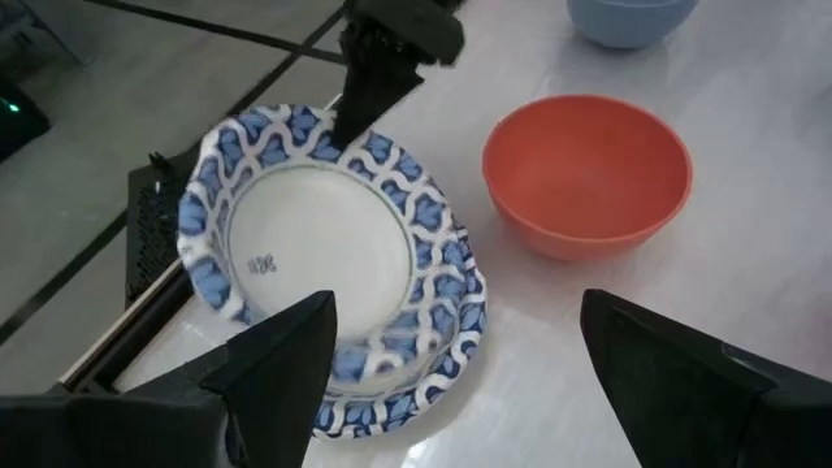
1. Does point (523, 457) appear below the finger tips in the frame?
Yes
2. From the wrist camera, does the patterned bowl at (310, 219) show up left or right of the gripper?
Left
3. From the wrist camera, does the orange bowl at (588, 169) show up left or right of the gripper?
Right
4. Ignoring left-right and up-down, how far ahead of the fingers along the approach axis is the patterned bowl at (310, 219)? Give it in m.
0.191m
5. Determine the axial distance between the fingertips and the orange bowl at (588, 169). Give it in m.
0.281m
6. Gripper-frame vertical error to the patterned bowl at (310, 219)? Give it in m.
Down: 0.035m
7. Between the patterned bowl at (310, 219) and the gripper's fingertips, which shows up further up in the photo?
The patterned bowl at (310, 219)
